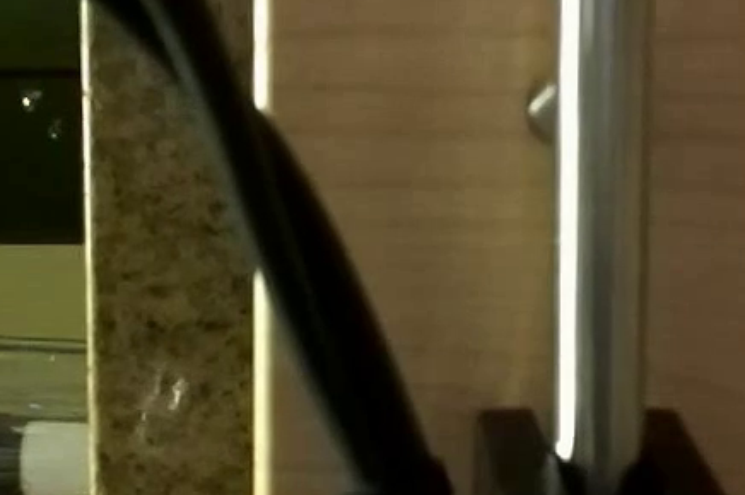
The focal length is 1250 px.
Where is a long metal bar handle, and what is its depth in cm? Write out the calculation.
Position in the image: (617, 115)
Endpoints: (555, 143), (646, 145)
Apparent span = √((646 - 555)² + (145 - 143)²) = 91 px
True span ≈ 1.1 cm
Depth = focal length · true span / apparent span = 1250 · 1.1 / 91 = 15.1 cm
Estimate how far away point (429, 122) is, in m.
0.178
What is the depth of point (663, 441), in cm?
15.7
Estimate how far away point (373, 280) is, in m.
0.178
